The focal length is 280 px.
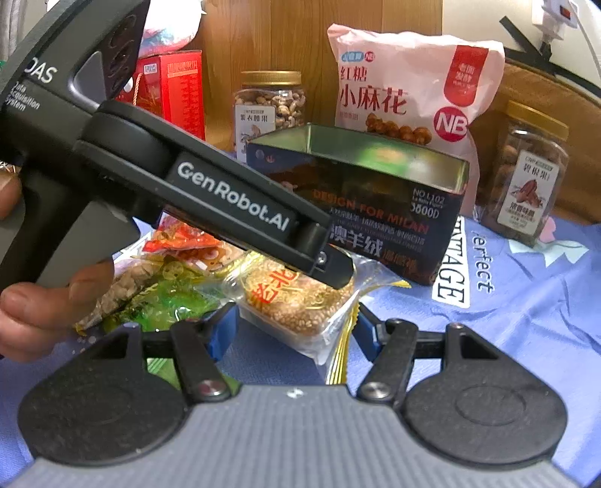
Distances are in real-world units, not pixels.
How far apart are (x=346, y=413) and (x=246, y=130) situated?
0.39m

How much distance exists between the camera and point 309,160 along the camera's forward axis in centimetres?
22.9

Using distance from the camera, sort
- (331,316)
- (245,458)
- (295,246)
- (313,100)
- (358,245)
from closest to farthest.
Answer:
1. (245,458)
2. (295,246)
3. (331,316)
4. (358,245)
5. (313,100)

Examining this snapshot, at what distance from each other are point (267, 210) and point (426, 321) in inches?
6.41

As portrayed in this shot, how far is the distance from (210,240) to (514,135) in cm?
35.0

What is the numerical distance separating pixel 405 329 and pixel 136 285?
186 millimetres

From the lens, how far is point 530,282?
20.5 cm

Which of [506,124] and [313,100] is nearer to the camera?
[506,124]

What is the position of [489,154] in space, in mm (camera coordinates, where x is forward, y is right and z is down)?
(309, 274, -122)

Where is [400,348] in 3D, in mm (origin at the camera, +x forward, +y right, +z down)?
(74, 32, 32)

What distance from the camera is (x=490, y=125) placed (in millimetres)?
286

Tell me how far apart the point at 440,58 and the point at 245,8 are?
1.101ft

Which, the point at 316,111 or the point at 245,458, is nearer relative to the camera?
the point at 245,458

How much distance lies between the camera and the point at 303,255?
0.09 metres

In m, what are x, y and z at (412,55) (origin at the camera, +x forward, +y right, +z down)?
(0.263, 0.144, -0.226)

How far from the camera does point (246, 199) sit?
8.0 centimetres

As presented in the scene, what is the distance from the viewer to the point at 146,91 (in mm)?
373

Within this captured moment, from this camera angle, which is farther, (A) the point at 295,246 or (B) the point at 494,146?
(B) the point at 494,146

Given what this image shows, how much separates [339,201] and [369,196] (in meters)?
0.03

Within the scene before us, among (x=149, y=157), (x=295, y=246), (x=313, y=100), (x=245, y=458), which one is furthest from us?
(x=313, y=100)

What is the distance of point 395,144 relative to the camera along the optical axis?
0.30m

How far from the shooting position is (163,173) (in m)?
0.07

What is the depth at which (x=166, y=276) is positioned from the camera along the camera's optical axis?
202mm
